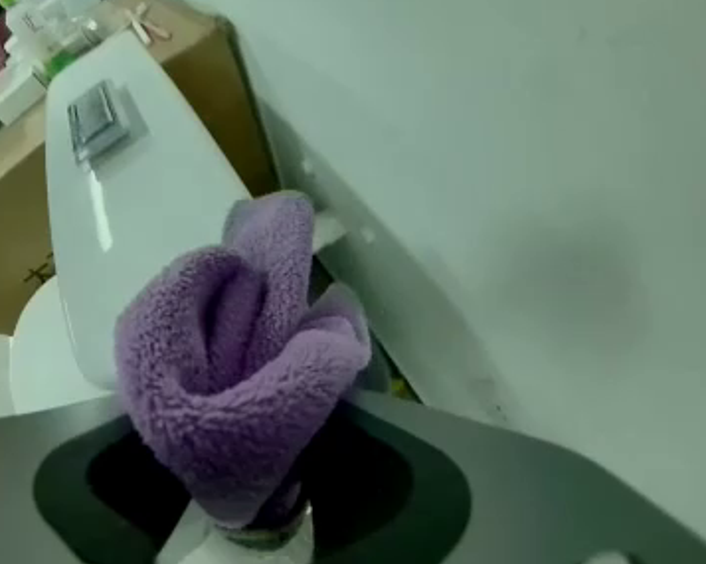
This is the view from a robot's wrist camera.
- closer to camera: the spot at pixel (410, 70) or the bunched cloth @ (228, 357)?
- the bunched cloth @ (228, 357)
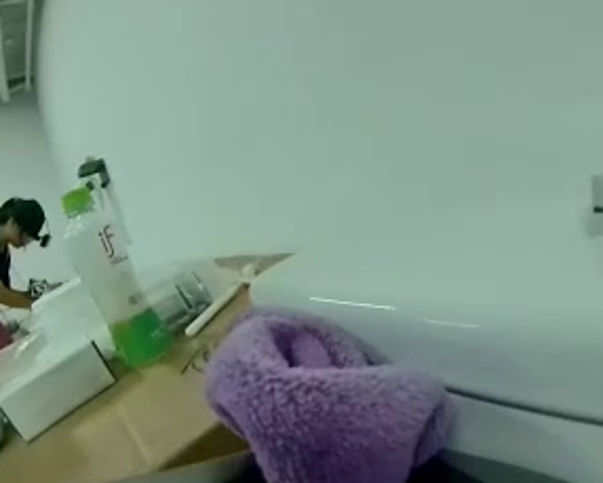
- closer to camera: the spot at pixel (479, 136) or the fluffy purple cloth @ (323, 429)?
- the fluffy purple cloth @ (323, 429)
